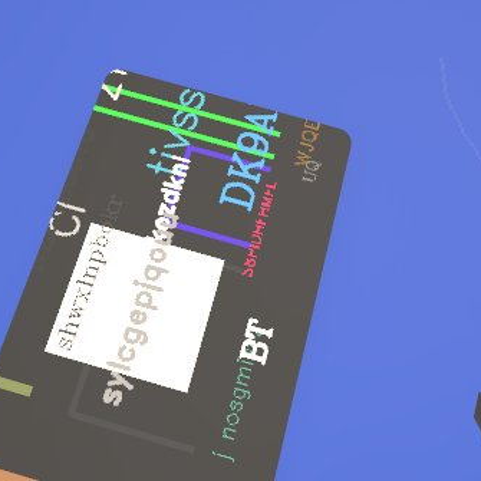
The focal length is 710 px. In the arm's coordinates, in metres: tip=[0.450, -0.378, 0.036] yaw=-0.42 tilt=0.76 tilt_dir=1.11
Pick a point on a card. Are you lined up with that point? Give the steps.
Card: pixel (165, 296)
Going straight down, the gripper lands at: (190, 415)
Gap right in the image: about -0.005 m
Gap up in the image: about 0.022 m
Image right, in the arm's axes = (cos(yaw), sin(yaw)) = (cos(-0.42), sin(-0.42)) = (0.913, -0.408)
Image up, in the arm's axes = (-sin(yaw), cos(yaw)) = (0.408, 0.913)
Move = gap right * image right + gap up * image up = -0.005 * (0.913, -0.408) + 0.022 * (0.408, 0.913) = (0.004, 0.022) m
New position = tip + move = (0.450, -0.378) + (0.004, 0.022) = (0.454, -0.356) m
Length of the move = sqrt(0.004^2 + 0.022^2) = 0.022 m
Lined up (within 0.02 m)? 0.022 >= 0.02, so no
